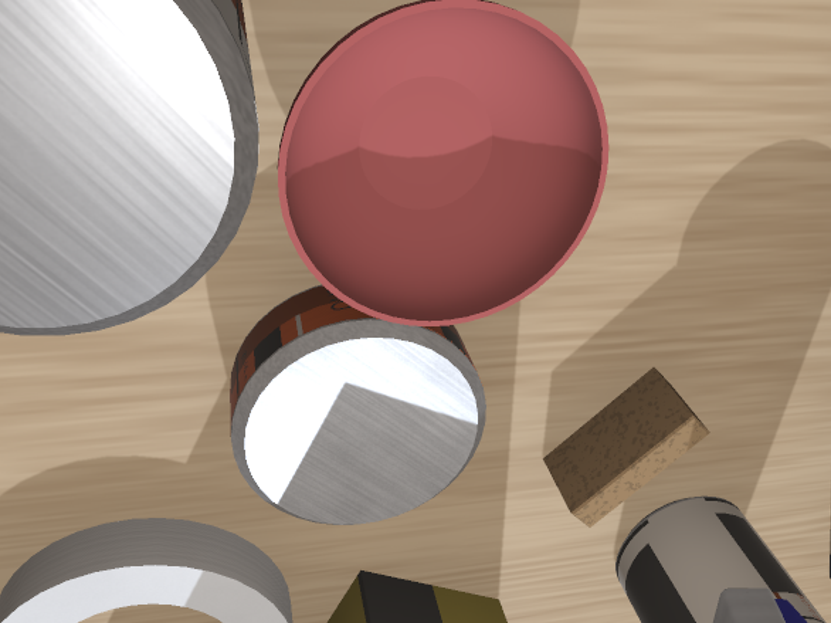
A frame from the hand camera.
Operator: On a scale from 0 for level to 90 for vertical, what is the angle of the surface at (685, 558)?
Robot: 90°
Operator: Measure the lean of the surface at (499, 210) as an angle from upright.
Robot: 55°
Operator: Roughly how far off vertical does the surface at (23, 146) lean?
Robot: 90°
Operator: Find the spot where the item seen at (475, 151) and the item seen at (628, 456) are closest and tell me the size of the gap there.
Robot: 3in
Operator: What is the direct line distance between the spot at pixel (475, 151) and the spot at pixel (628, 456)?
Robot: 5in
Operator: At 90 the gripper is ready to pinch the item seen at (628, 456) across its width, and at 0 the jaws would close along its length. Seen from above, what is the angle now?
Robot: 42°
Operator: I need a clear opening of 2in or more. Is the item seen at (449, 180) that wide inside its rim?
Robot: yes
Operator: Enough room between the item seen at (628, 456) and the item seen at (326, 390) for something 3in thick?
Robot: no
